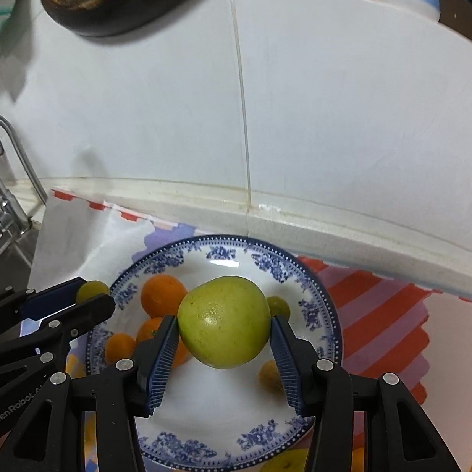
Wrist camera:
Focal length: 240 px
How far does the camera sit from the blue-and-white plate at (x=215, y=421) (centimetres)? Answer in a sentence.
In camera coordinates, the blue-and-white plate at (x=215, y=421) has a depth of 13.9 centimetres.
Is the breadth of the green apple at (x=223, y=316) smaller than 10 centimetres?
Yes.
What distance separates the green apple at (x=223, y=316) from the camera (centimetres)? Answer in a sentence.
From where the picture was taken, the green apple at (x=223, y=316) is about 9.9 centimetres away.
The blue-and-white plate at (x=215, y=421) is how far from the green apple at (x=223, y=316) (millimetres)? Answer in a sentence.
The distance separating the green apple at (x=223, y=316) and the blue-and-white plate at (x=215, y=421) is roughly 101 millimetres.
